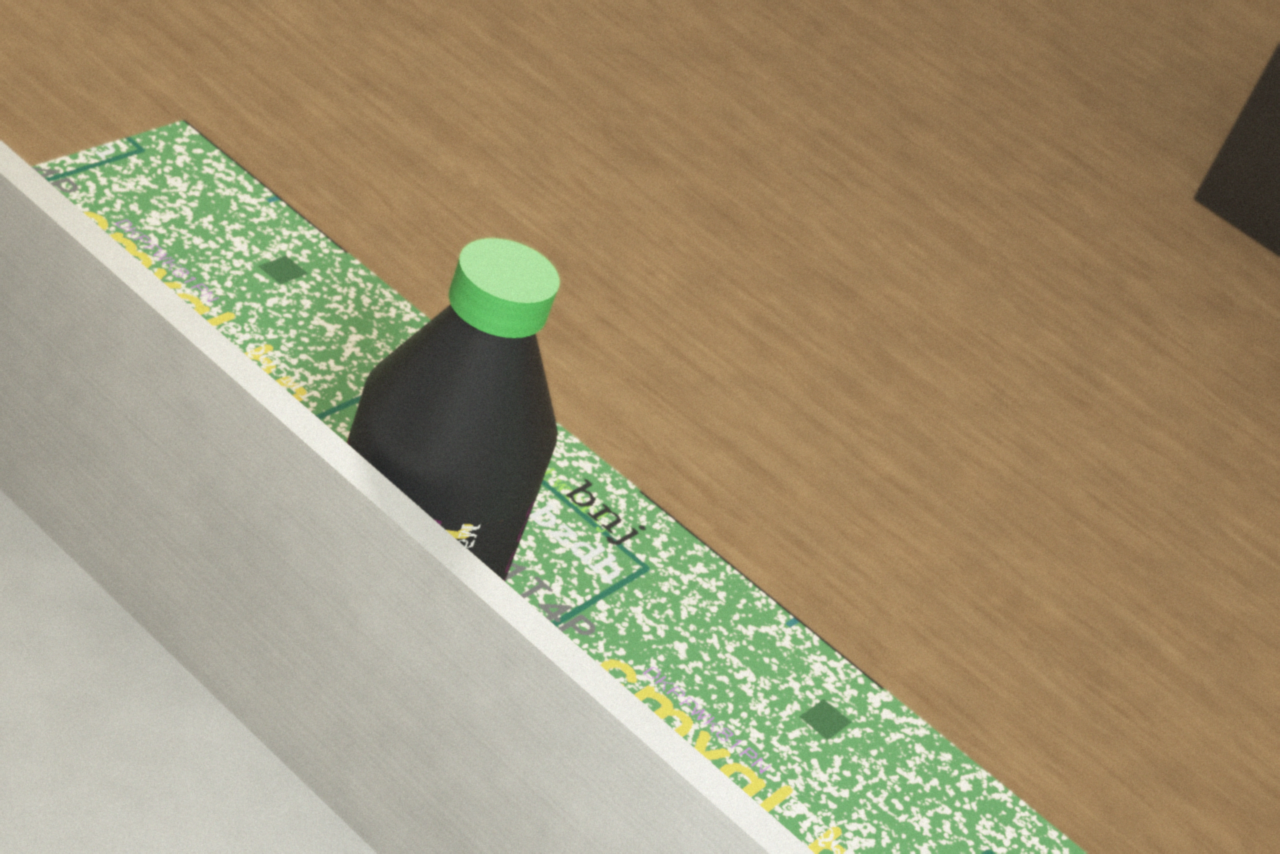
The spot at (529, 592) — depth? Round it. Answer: 3 feet
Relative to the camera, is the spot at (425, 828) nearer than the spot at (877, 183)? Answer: yes
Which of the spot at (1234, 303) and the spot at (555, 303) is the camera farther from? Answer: the spot at (1234, 303)
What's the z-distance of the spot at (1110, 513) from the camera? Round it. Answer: 8 feet
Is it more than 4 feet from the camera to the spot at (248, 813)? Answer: no
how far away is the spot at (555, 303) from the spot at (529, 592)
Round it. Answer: 5 feet
